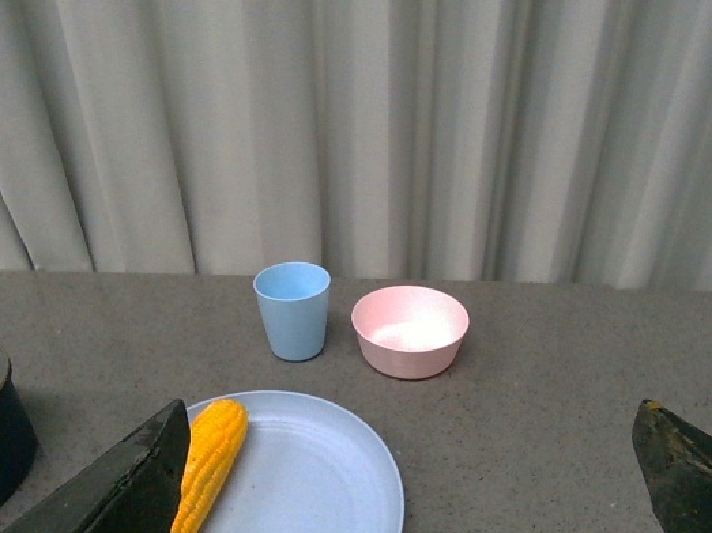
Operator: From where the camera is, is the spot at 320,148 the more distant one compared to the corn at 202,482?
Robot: yes
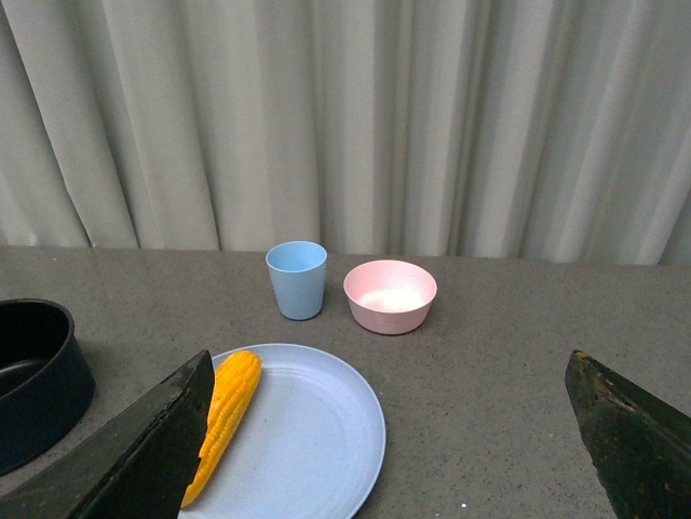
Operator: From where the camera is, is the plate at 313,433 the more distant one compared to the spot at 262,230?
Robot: no
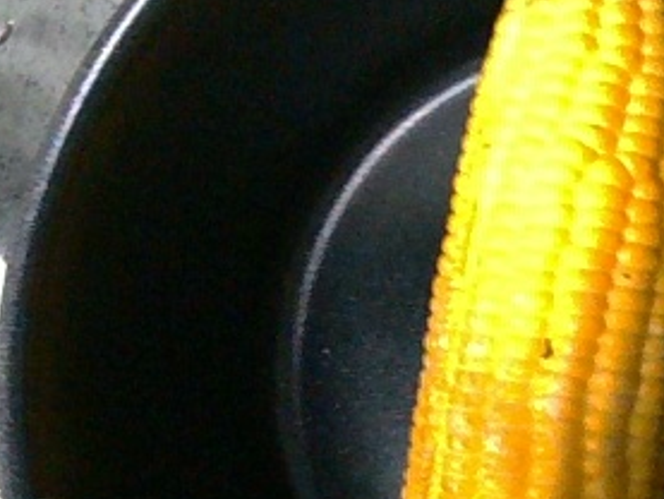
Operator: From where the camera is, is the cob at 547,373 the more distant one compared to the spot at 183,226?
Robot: no
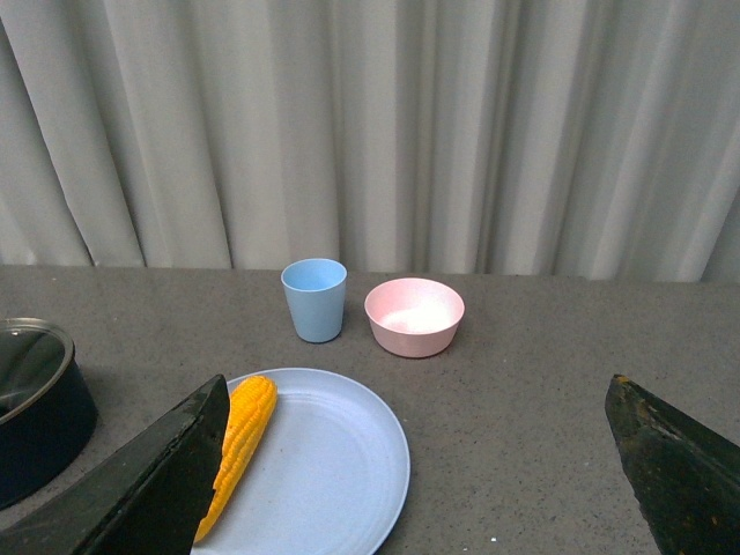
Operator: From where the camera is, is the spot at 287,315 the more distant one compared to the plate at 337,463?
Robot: yes
